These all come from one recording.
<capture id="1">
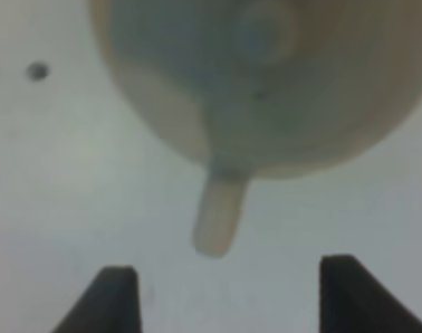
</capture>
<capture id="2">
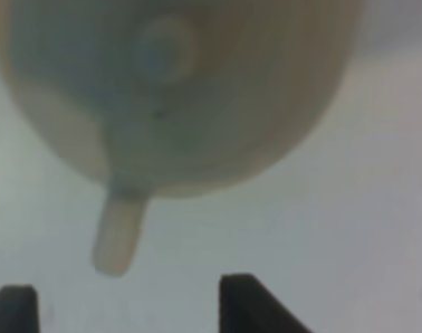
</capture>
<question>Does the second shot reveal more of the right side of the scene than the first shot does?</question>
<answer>yes</answer>
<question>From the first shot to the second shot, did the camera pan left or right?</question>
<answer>right</answer>
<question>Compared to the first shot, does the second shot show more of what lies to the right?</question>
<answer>yes</answer>
